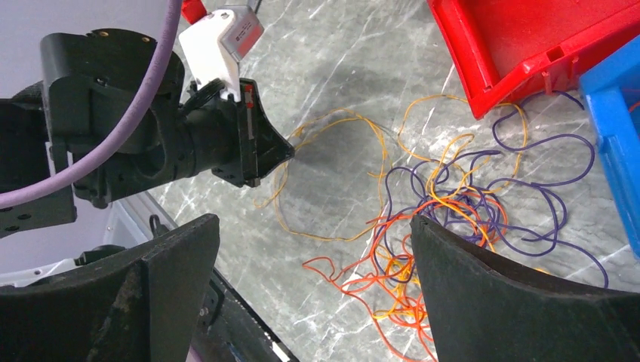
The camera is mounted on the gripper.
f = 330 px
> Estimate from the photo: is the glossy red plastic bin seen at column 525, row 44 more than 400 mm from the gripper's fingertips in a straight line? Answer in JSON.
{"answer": false}
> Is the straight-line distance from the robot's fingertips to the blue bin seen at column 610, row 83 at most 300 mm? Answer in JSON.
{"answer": true}
